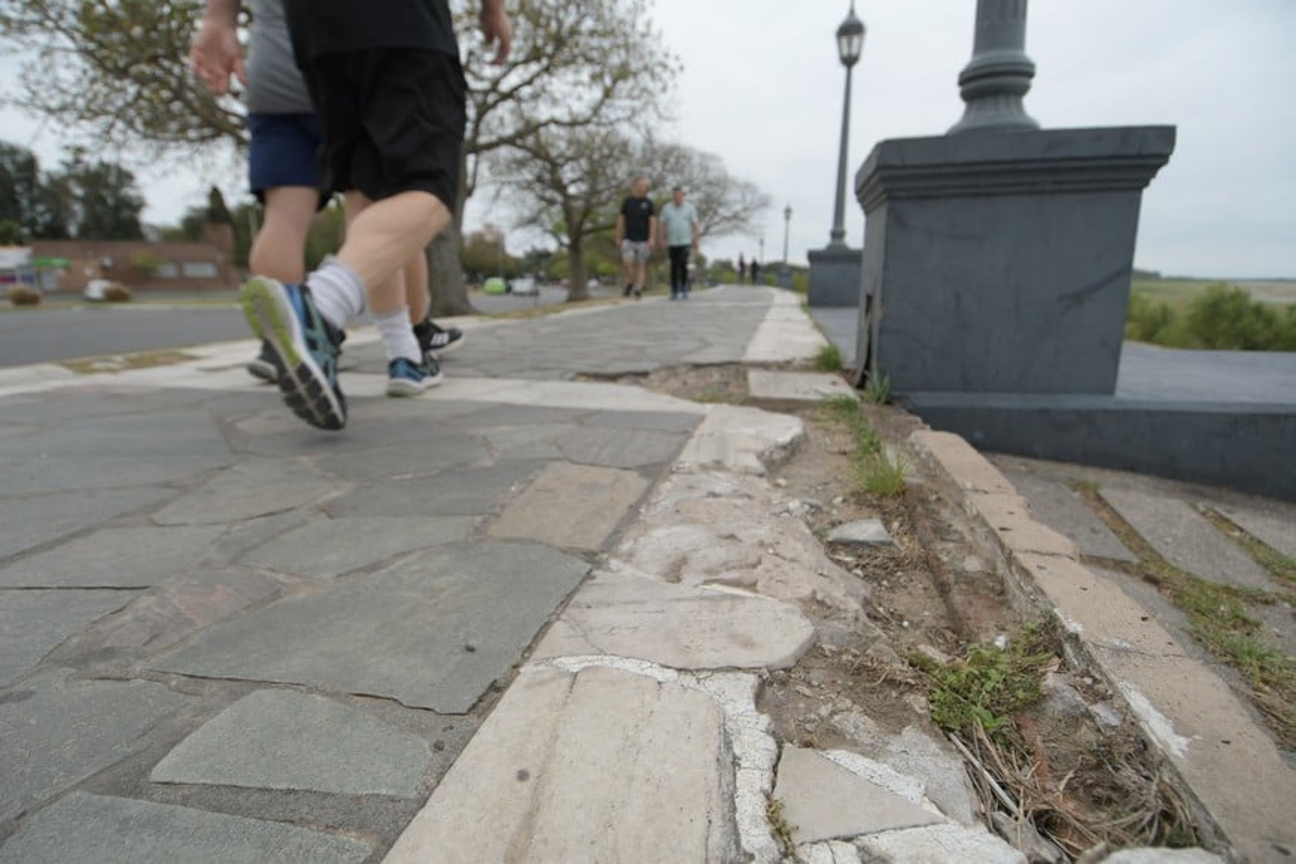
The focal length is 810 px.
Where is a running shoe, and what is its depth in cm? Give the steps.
Position in the image: (298, 349)
Edges: (262, 276), (337, 428)
Size in the image = √((337 - 262)² + (428 - 276)²) = 169 px
True size ≈ 31.0 cm
Distance from the camera = focal length × true size / size in the image = 810 × 31.0 / 169 = 148.6 cm
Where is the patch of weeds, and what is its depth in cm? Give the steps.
Position in the image: (988, 683)
Edges: (931, 711), (1052, 651)
Size in the image = √((1052 - 931)² + (711 - 651)²) = 135 px
True size ≈ 15.0 cm
Distance from the camera = focal length × true size / size in the image = 810 × 15.0 / 135 = 90.0 cm
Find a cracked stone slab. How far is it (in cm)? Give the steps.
Position in the image: (396, 629)
Edges: (155, 668), (584, 575)
Size in the image = √((584 - 155)² + (668 - 575)²) = 439 px
True size ≈ 52.2 cm
Distance from the camera = focal length × true size / size in the image = 810 × 52.2 / 439 = 96.3 cm
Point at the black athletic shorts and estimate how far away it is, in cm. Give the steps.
Position in the image: (389, 121)
Edges: (312, 58), (458, 179)
Size in the image = √((458 - 312)² + (179 - 58)²) = 190 px
True size ≈ 38.3 cm
Distance from the camera = focal length × true size / size in the image = 810 × 38.3 / 190 = 163.3 cm
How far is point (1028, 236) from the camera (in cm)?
191.7
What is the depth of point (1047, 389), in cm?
197.1
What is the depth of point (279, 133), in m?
1.991
